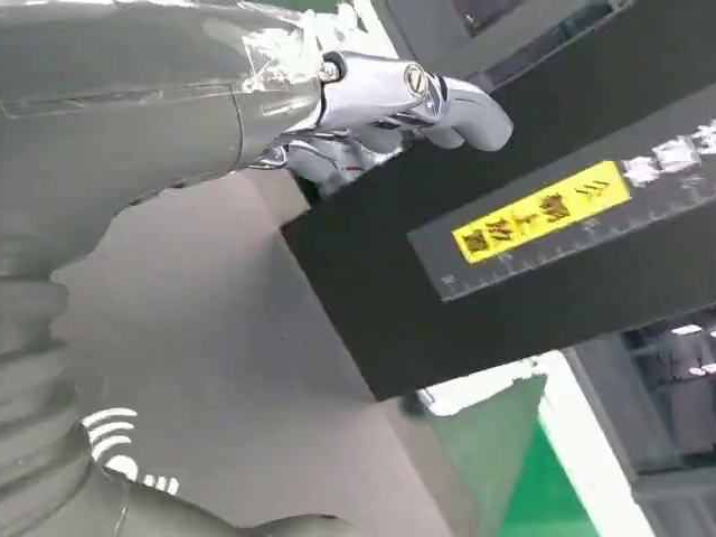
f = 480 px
<question>In this image, is the black scanner post near 606,214 over 6 inches away from the camera? Yes or no?</question>
<answer>Yes</answer>
<question>How far off is the surface at 614,286 from whoever took this picture? Measure in inches. Round it. Digits only.</question>
<answer>9</answer>
<question>depth of the surface at 335,326
Measure in inches. Round it. Digits only.</question>
<answer>13</answer>
<question>Which sits in front relative to the camera, the surface at 690,62 or the surface at 599,228?</question>
<answer>surface at 690,62</answer>
<question>Depth estimate for the surface at 698,204, please. Measure in inches. Round it. Digits only.</question>
<answer>8</answer>
<question>What is the depth value of the surface at 572,53? Measure in inches. Round it. Digits only.</question>
<answer>8</answer>
